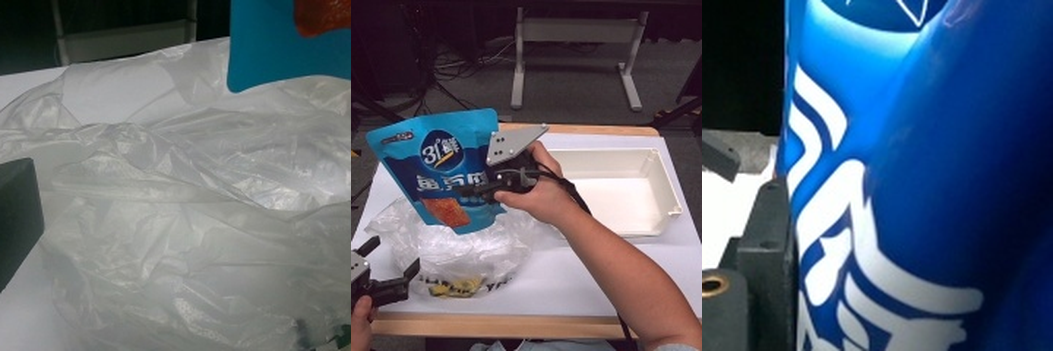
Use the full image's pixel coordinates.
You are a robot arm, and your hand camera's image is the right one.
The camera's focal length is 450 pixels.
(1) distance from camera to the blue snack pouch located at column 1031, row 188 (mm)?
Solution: In camera coordinates, the blue snack pouch located at column 1031, row 188 has a depth of 55 millimeters.
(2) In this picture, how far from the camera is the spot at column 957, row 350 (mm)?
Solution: Measured from the camera, the spot at column 957, row 350 is 68 millimeters away.
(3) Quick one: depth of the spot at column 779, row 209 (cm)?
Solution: The estimated depth of the spot at column 779, row 209 from the camera is 8.6 centimeters.
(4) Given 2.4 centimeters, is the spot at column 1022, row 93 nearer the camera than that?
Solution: nope
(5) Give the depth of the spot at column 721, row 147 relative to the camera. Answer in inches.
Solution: Measured from the camera, the spot at column 721, row 147 is 11.4 inches away.
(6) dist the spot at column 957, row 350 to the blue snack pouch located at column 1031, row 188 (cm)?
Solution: Taking depth into account, the spot at column 957, row 350 and the blue snack pouch located at column 1031, row 188 are 2.8 centimeters apart.
